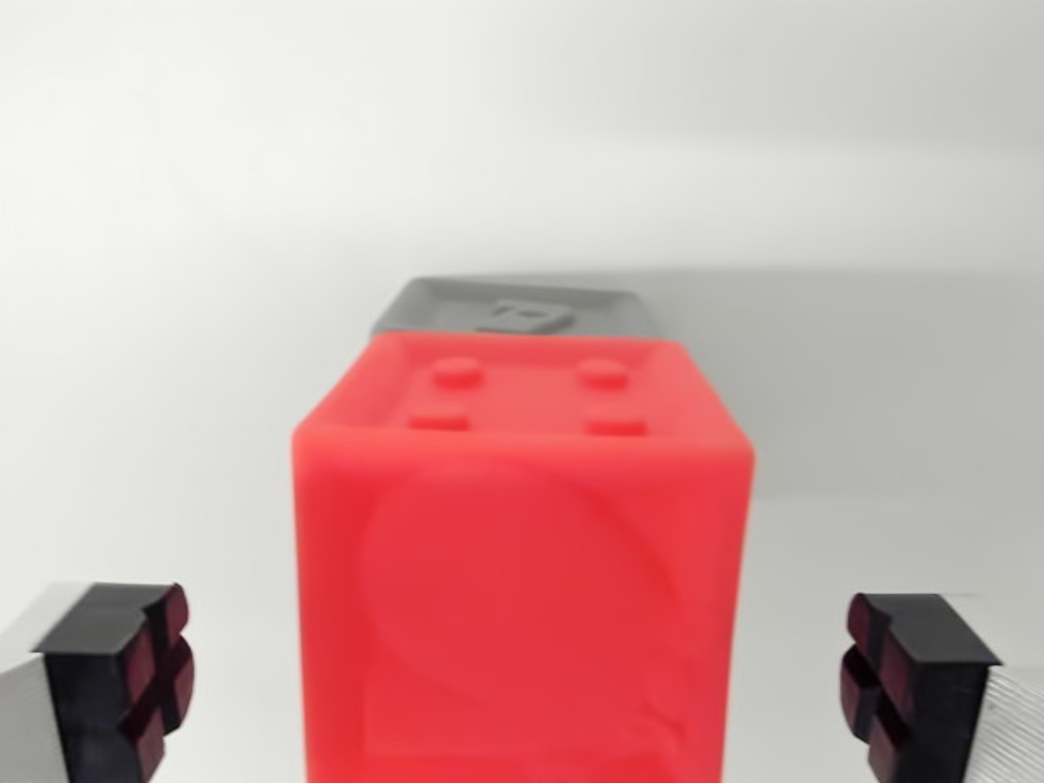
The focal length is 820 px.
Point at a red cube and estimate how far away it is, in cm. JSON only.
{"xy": [524, 504], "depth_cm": 9.6}
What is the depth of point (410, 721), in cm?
10.5
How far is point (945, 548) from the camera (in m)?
0.216
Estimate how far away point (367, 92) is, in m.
0.183
